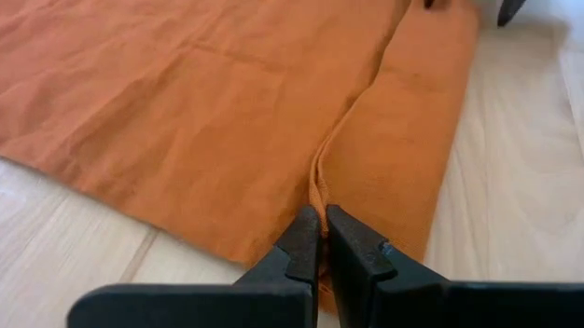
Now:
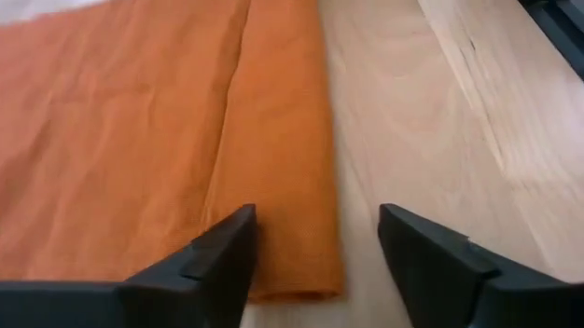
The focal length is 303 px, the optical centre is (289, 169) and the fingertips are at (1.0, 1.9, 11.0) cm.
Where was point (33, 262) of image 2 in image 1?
[142, 187]
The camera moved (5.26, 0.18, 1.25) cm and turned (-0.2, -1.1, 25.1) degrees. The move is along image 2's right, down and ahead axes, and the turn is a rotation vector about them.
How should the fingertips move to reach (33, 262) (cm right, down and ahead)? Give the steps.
In image 1: (142, 187)
Lens distortion: small
Corrected for the turn = (142, 187) rotated by (0.2, 1.1, -25.1) degrees = (170, 245)
Parallax in x = 170 − 33 = 137 px
Pixels from centre = 170 − 289 = -119 px
Depth = (focal length × move right − pixels from centre × move ahead) / parallax = (303 × 5.26 − (-119) × 1.25) / 137 = (1593.78 − (-148.75)) / 137 = 1742.53 / 137 = 12.7 cm
Right of the camera ≈ -10.9 cm
Down from the camera ≈ 4.0 cm
Offset = (right, down, depth) − fingertips = (-10.9, 4.0, 12.7) − (1.0, 1.9, 11.0) = (-11.9, 2.1, 1.7) cm
Would closing now pinch that exact spot? no
